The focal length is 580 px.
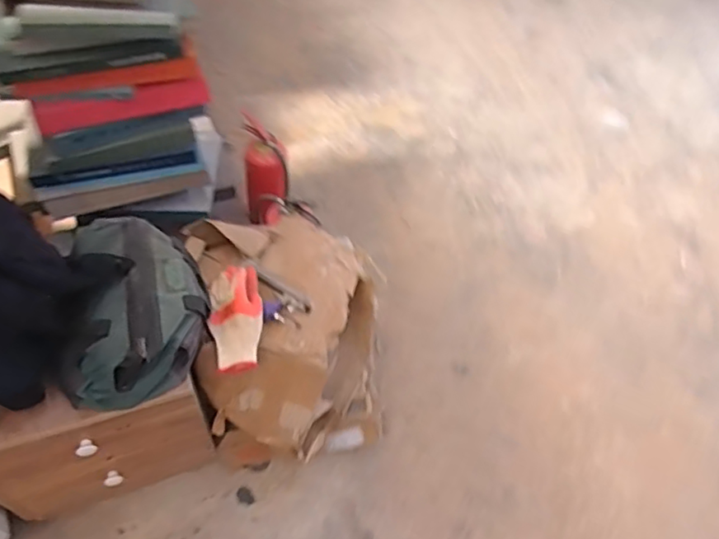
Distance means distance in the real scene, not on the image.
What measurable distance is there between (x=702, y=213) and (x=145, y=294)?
77.93 inches

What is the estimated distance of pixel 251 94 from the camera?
2336 millimetres

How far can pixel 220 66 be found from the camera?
7.561ft

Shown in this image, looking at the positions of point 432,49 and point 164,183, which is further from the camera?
point 432,49

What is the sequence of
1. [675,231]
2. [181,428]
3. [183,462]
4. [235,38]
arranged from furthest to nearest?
[235,38], [675,231], [183,462], [181,428]

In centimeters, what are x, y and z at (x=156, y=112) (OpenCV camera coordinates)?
(-52.8, -40.8, 150.2)

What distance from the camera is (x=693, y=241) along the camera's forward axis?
2.06 metres

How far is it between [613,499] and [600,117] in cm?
146.8

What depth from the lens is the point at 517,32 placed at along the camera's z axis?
8.220ft

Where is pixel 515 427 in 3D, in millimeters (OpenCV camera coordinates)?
(449, 454, 1662)

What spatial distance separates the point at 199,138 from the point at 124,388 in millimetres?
1044

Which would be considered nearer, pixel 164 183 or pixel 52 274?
pixel 52 274

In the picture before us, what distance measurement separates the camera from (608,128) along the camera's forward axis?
2301 millimetres

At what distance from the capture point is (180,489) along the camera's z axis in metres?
1.47

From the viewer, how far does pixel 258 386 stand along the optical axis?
1265 mm

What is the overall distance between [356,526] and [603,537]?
2.112 feet

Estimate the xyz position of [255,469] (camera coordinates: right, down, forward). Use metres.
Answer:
(-0.276, 0.529, 1.528)

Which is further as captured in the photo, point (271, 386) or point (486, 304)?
point (486, 304)

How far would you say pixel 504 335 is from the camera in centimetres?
181.6

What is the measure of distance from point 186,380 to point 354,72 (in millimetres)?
1742

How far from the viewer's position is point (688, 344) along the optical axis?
1.80m

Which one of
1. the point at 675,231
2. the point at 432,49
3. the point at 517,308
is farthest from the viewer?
the point at 432,49

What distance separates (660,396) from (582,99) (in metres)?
1.22
